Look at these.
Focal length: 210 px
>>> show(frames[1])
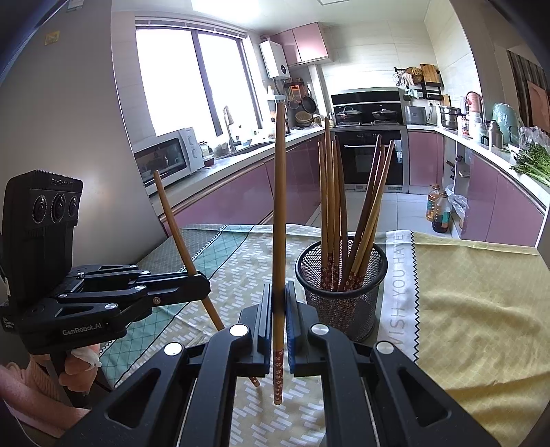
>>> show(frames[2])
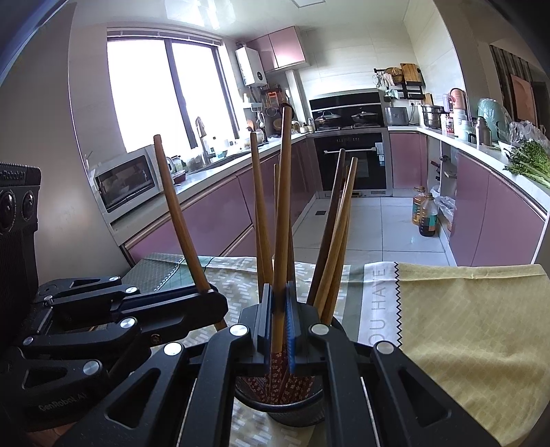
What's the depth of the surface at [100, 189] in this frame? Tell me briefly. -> That's 2.1 feet.
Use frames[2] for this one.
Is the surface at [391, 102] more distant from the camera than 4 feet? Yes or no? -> Yes
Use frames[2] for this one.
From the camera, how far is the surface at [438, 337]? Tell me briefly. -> Approximately 0.5 feet.
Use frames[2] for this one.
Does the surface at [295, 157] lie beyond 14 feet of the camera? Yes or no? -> No
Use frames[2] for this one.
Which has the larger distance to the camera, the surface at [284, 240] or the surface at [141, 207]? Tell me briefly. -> The more distant is the surface at [141, 207].
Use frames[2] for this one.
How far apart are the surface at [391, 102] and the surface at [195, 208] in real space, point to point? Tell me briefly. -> About 8.5 feet apart.
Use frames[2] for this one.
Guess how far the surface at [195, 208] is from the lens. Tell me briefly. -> Maybe 2.9 feet.
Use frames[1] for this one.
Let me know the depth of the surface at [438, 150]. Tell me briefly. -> It's roughly 5.2 feet from the lens.
